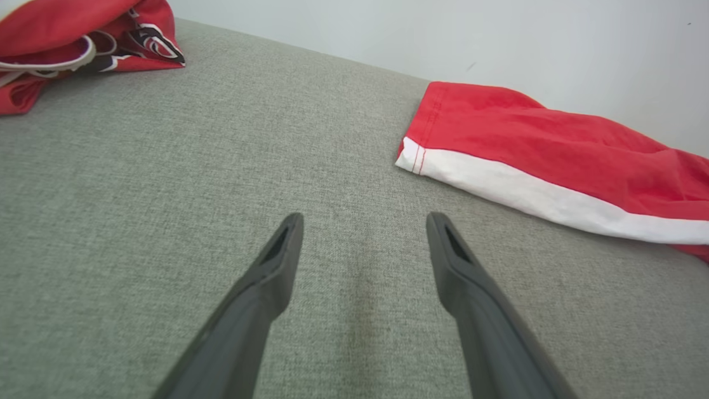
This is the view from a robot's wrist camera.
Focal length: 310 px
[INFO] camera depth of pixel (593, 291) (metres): 0.179
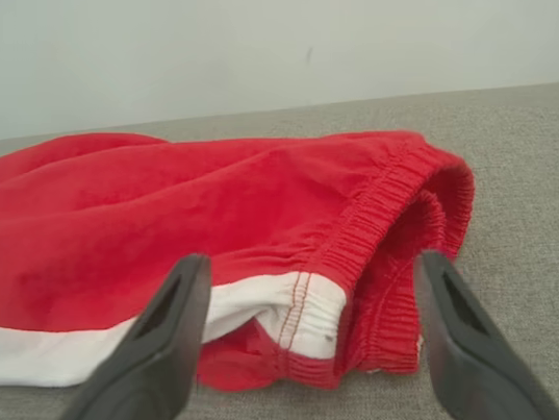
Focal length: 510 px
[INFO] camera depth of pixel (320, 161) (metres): 0.210
